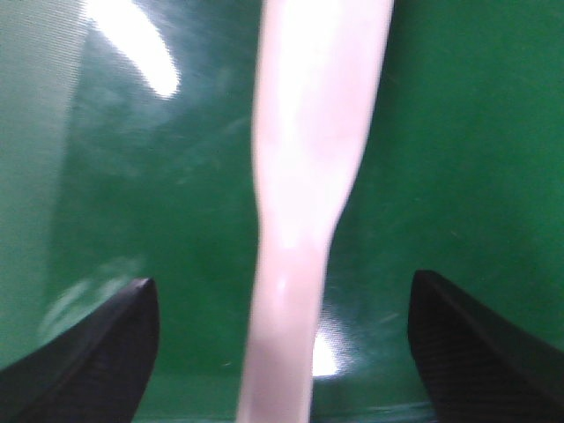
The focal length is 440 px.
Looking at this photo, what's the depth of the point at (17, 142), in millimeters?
around 200mm
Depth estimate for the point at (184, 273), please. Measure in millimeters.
around 218mm
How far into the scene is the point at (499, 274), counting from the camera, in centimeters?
around 22.1cm
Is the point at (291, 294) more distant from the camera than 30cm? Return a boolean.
false
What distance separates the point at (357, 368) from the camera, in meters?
around 0.233m
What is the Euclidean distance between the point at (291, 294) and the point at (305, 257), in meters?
around 0.014m
